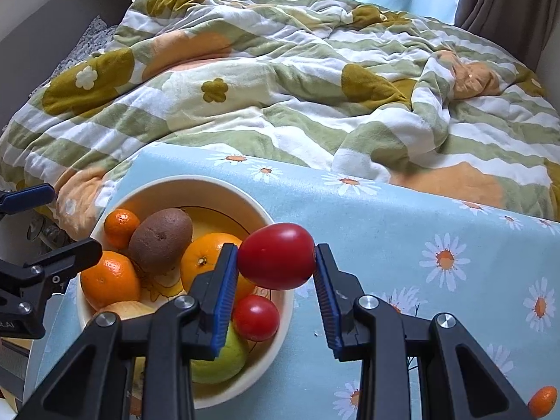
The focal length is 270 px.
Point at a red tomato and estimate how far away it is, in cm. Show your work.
Position in the image: (276, 257)
Edges: (237, 256), (315, 256)
Apparent span = 315 - 237 = 78 px
Real span: about 3.3 cm
Depth = focal length * real span / apparent span = 270 * 3.3 / 78 = 11.4 cm
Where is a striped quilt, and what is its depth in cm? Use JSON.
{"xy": [315, 78], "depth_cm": 56.9}
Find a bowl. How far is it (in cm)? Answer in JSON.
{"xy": [199, 195], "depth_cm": 23.7}
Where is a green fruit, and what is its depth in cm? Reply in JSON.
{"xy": [228, 365], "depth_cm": 14.0}
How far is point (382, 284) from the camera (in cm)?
19.8
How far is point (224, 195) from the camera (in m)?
0.226
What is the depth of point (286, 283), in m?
0.108
